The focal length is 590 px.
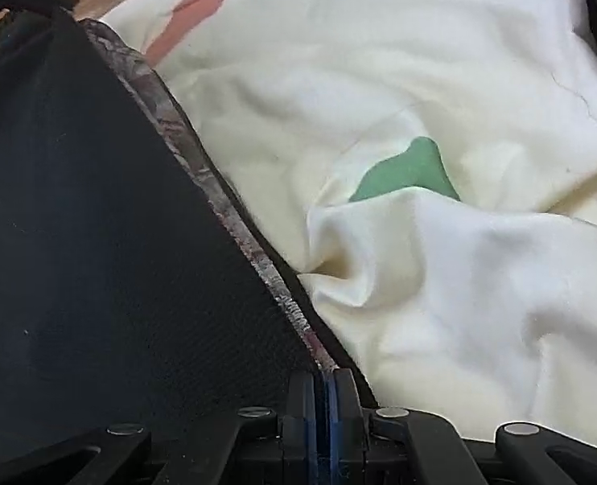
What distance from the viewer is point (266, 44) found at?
0.948 feet

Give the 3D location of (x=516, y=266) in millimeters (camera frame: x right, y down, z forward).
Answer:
(49, 5, 126)

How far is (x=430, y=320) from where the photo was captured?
16.3 cm

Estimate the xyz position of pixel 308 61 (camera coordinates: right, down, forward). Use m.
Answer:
(0.004, -0.079, 0.253)

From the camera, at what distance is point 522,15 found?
19.7 centimetres

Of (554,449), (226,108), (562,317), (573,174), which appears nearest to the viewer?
(554,449)

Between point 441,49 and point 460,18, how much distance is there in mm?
17

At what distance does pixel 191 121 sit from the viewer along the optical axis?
0.962 ft

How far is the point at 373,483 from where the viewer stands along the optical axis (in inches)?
3.56

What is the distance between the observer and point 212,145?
0.271m

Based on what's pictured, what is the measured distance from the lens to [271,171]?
23.5 cm

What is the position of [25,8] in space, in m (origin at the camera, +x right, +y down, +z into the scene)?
(-0.169, -0.143, 0.317)

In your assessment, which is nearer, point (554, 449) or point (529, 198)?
point (554, 449)

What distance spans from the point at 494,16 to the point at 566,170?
3.26 inches

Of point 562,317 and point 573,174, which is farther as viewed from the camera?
point 573,174

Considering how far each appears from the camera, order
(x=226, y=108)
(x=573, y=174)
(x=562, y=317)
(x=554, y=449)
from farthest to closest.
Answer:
1. (x=226, y=108)
2. (x=573, y=174)
3. (x=562, y=317)
4. (x=554, y=449)

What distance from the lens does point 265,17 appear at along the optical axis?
0.306 metres

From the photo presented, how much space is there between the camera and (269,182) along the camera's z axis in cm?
23.3

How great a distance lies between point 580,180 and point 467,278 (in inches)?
1.79

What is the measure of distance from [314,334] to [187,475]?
9.6 centimetres

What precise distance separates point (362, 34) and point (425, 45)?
0.039 meters

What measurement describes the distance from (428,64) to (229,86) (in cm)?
11.2
